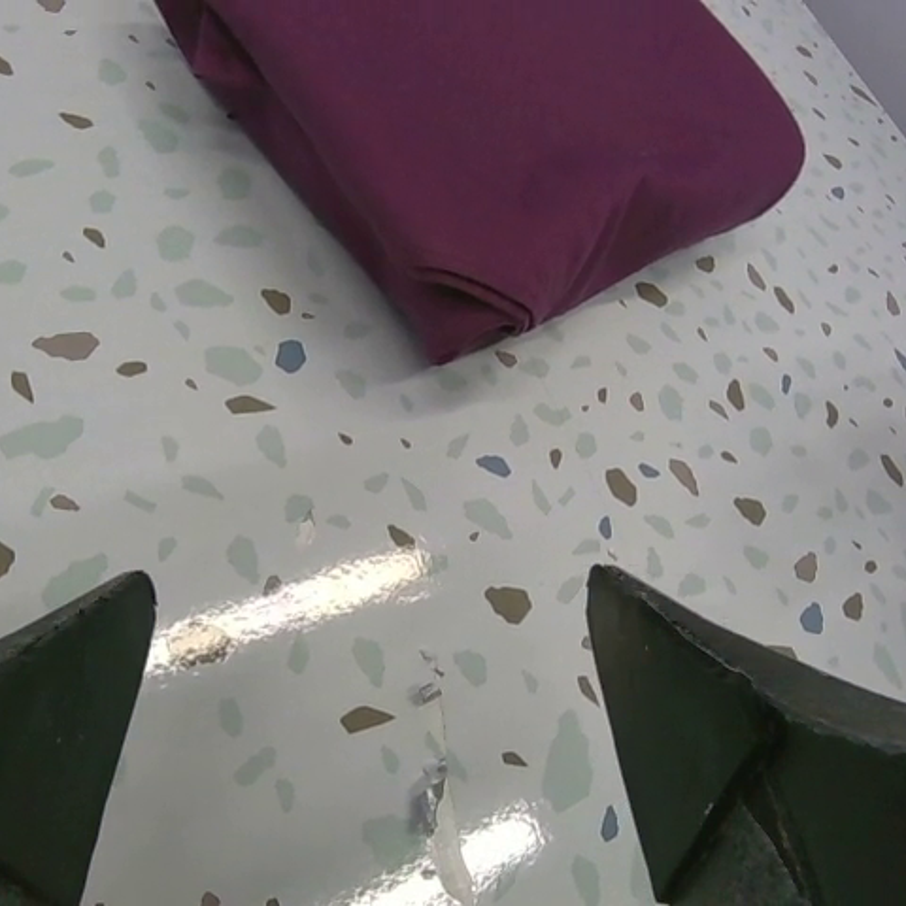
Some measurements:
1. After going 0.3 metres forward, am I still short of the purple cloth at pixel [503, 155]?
Nope.
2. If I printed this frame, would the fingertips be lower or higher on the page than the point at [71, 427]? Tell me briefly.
In the frame, the fingertips appear lower than the point at [71, 427].
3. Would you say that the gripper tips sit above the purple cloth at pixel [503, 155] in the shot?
Nope.
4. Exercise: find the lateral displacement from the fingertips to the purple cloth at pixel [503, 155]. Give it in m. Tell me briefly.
0.045 metres right.
